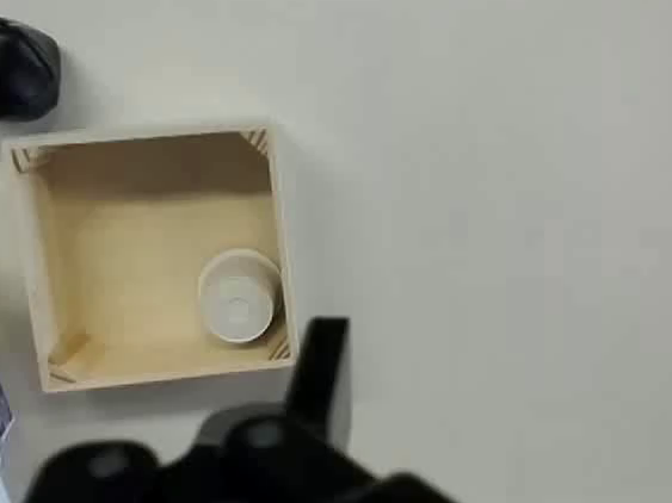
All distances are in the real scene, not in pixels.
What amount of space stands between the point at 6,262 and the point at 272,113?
0.570 ft

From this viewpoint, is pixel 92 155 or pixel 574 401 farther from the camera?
pixel 574 401

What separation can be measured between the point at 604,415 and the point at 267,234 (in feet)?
0.82

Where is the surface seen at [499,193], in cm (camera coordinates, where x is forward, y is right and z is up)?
(53.0, 10.1, 3.6)

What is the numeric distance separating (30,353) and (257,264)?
5.61 inches

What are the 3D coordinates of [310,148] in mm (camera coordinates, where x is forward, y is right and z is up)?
(516, -14, 61)

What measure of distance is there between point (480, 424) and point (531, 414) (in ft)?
0.11

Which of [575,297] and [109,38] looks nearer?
[109,38]

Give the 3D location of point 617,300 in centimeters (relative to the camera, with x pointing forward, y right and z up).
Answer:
(55.0, 18.1, -3.2)

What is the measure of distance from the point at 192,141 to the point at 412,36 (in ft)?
0.46

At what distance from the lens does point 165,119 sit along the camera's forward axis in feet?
1.67

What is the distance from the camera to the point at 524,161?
527 millimetres

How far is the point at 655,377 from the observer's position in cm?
56.2

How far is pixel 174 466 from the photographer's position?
11.9 cm

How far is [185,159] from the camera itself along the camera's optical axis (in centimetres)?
51.3

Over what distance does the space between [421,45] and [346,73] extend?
0.05 metres

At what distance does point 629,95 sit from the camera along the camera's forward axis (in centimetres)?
52.4

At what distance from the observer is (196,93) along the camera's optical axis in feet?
1.66

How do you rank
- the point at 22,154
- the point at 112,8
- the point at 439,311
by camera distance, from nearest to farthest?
the point at 22,154 < the point at 112,8 < the point at 439,311

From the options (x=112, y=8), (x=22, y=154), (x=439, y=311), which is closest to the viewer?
(x=22, y=154)

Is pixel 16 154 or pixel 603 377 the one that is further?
pixel 603 377

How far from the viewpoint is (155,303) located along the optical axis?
0.53m

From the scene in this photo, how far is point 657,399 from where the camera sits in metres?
0.56
